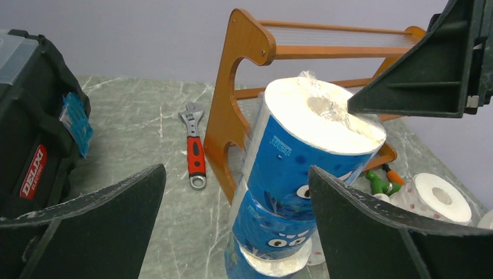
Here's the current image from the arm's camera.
When pixel columns are numbered from the left, which object has the smaller column index, the orange handle at [196, 159] or the blue roll at [271, 235]?
A) the orange handle
B) the blue roll
A) the orange handle

Packing a shelf left to right in the order shown in the photo, does the orange handle at [196, 159] go in after or before the blue roll at [271, 235]?
A) before
B) after
A) before

If a radar at the camera scanned the scene, which of the blue roll at [271, 235] or the orange handle at [196, 159] would give the longer echo delay?
A) the blue roll
B) the orange handle
B) the orange handle

If a robot cleared objects in order of distance from the camera, farthest first, would the orange handle at [196, 159] be cleared before the blue roll at [271, 235]?
A) no
B) yes
B) yes

